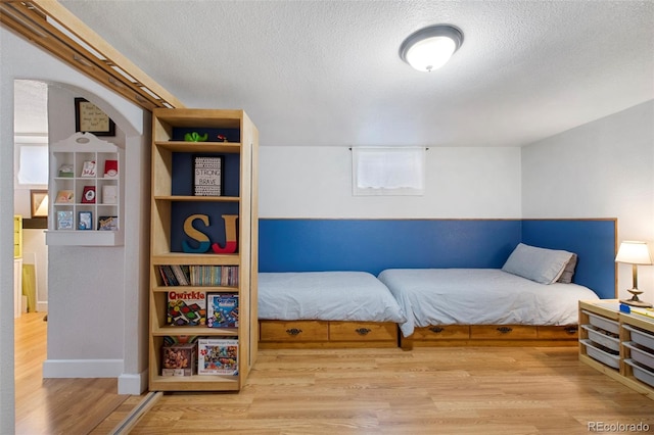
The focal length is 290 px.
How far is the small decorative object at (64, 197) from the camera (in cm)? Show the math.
Opposite edges: (55, 197), (73, 197)
True size ≈ 14.4 cm
Size in the image = 73 − 55 = 18 px
Distance from the camera = focal length × true size / size in the image = 290 × 14.4 / 18 = 232.0 cm
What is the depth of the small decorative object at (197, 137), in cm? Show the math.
Opposite edges: (183, 136), (208, 136)
True size ≈ 18.6 cm
Size in the image = 208 − 183 = 25 px
Distance from the camera = focal length × true size / size in the image = 290 × 18.6 / 25 = 215.8 cm
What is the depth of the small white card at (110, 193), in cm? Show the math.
Opposite edges: (110, 184), (110, 204)
True size ≈ 15.5 cm
Size in the image = 204 − 184 = 20 px
Distance from the camera = focal length × true size / size in the image = 290 × 15.5 / 20 = 224.8 cm
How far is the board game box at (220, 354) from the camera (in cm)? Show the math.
Opposite edges: (197, 356), (238, 356)
True size ≈ 31.0 cm
Size in the image = 238 − 197 = 41 px
Distance from the camera = focal length × true size / size in the image = 290 × 31.0 / 41 = 219.3 cm
